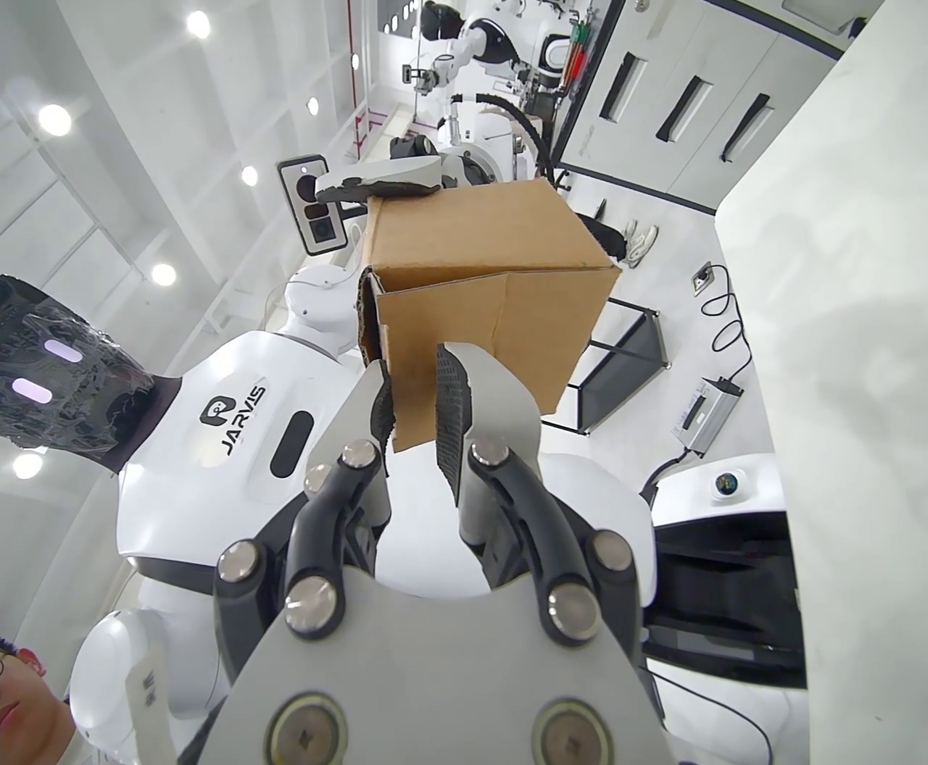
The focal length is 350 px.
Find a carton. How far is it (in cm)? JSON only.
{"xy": [497, 266], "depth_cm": 11.4}
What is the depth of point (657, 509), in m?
0.90
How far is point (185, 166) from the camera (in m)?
3.73
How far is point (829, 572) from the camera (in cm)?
24.7
